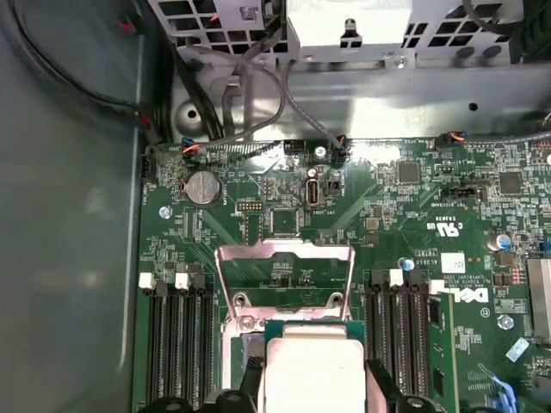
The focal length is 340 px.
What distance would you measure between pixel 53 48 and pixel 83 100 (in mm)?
25

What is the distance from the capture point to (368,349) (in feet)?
0.629

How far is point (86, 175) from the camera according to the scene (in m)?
0.171

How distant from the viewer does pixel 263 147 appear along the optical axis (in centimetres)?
20.8

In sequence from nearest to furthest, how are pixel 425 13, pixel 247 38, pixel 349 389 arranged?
pixel 349 389 < pixel 425 13 < pixel 247 38

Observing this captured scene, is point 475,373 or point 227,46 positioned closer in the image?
point 475,373

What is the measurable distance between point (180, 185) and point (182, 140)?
2.8 centimetres

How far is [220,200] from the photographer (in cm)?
20.5

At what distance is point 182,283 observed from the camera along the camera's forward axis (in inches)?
7.80

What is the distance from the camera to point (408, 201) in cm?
20.2

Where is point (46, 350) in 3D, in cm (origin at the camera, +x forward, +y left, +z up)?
(14.1, 9.6, -5.8)

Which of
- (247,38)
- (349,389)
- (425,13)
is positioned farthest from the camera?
(247,38)

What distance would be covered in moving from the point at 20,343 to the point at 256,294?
0.367ft

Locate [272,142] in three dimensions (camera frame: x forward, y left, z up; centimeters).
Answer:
(20.8, 0.1, 4.2)

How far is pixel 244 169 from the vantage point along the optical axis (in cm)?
20.7

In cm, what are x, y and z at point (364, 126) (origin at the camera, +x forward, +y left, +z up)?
(22.0, -5.8, 5.5)

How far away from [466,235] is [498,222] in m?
0.021

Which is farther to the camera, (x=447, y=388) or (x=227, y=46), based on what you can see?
(x=227, y=46)

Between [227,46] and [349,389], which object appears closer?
[349,389]

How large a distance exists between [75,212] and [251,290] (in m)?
0.101

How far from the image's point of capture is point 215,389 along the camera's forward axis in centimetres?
19.4

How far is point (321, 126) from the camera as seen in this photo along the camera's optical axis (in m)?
0.205

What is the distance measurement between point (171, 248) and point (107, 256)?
0.035 meters
